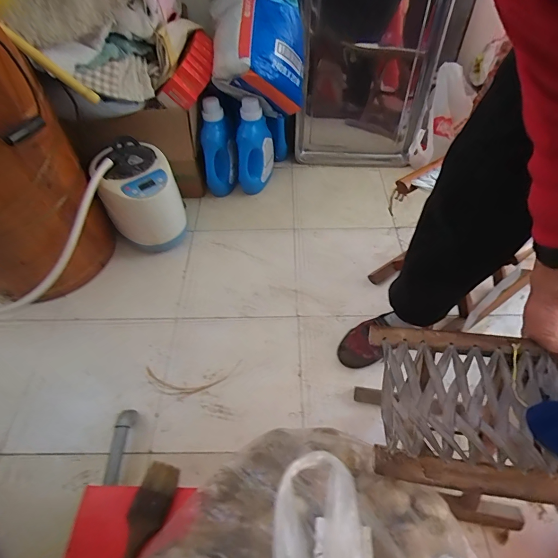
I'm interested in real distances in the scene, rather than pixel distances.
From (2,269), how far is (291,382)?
64.6 centimetres

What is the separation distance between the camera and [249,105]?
36.69 inches

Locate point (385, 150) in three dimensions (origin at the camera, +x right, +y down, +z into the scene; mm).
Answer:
(367, -445, 1193)

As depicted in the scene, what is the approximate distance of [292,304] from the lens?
856 mm

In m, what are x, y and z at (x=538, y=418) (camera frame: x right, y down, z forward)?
(0.317, 0.171, 0.422)

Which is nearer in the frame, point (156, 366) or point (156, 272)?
point (156, 366)

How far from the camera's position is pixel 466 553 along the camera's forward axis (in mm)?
380

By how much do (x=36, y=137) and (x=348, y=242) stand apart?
0.745 metres

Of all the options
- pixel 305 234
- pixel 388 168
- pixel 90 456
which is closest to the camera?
pixel 90 456

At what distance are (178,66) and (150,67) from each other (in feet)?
0.224

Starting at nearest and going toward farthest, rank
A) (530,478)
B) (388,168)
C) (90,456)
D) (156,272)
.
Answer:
(530,478)
(90,456)
(156,272)
(388,168)

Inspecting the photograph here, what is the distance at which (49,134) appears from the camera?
0.633 metres

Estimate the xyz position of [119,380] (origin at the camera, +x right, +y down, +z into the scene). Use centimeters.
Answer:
(-34.5, 22.0, 74.9)

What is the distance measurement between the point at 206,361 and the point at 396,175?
827 millimetres

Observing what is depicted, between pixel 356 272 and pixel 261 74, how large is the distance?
0.538 m

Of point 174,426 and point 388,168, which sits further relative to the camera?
point 388,168

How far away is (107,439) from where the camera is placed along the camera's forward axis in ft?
2.217

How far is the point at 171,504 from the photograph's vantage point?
43.4 cm

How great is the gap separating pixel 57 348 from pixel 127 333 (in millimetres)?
147

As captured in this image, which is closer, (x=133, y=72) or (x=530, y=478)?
(x=530, y=478)

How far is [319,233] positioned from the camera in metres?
1.022

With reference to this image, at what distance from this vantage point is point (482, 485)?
385 millimetres

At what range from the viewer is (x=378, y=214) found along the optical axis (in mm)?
1044
